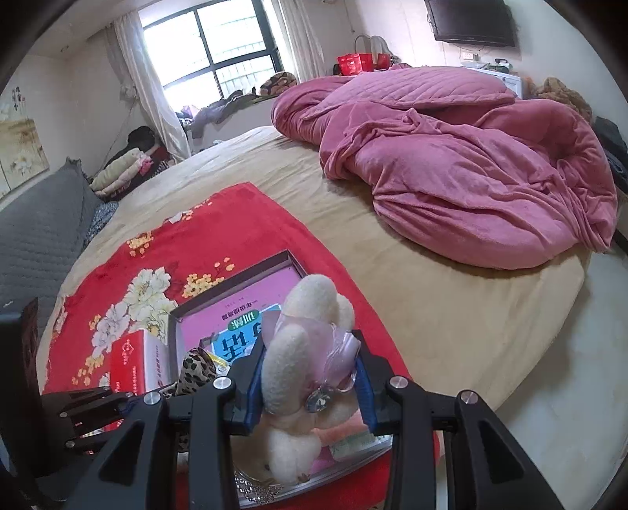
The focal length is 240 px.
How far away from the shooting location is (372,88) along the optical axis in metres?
0.589

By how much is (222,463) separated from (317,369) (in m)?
0.055

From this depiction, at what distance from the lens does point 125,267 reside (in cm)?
54.0

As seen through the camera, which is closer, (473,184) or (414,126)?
(473,184)

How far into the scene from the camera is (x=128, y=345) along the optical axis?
23.9cm

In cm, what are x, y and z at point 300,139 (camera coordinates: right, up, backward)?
(-4.8, 56.2, -89.5)

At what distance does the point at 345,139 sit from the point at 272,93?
2656 millimetres

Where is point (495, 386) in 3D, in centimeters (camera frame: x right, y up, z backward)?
(21.8, -13.3, -20.0)

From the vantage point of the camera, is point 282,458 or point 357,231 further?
point 357,231

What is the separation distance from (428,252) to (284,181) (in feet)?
1.567

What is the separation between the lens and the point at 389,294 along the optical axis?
1.018ft

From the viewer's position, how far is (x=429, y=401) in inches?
2.63

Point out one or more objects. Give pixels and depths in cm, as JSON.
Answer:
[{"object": "plush toy", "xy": [302, 352], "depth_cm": 8.5}]

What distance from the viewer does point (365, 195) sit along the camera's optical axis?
501 mm

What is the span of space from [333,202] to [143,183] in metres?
1.786

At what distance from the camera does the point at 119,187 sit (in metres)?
1.366

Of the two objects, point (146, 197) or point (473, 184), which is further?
point (146, 197)

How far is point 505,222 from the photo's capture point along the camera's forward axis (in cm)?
26.0
